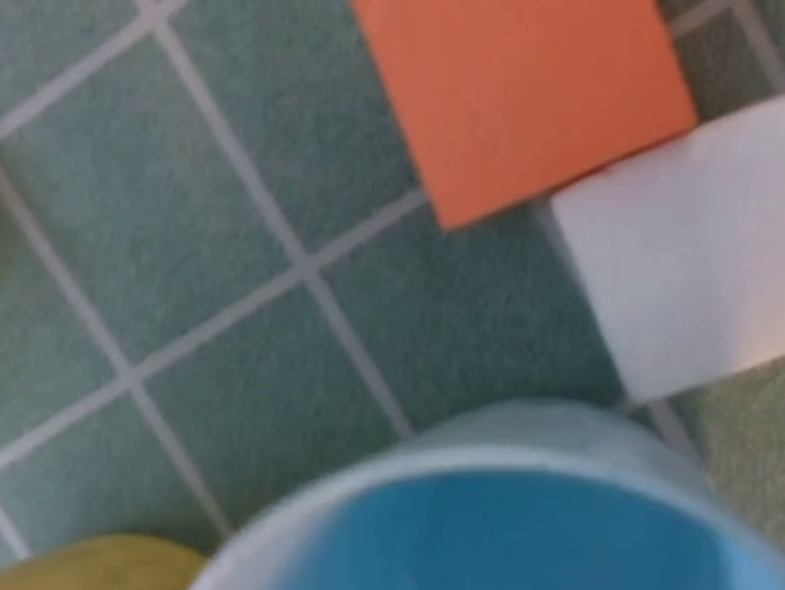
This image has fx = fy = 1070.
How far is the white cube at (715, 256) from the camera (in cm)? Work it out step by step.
Physical span ≈ 3.4 cm
Endpoints: (671, 143), (757, 365)
Span in pixels = √((757 - 671)² + (365 - 143)²) = 238 px
Distance = focal length · physical span / span in pixels = 1070 · 3.4 / 238 = 15.3 cm
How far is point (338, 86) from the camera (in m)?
0.183
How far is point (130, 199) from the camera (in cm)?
19.5
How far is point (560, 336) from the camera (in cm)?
18.8
